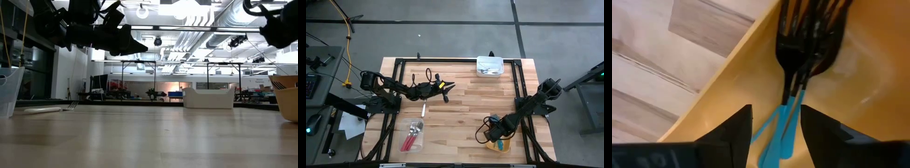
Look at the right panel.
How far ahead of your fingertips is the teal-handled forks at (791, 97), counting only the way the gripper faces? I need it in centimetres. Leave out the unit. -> 4.5
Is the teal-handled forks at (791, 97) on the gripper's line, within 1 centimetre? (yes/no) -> no
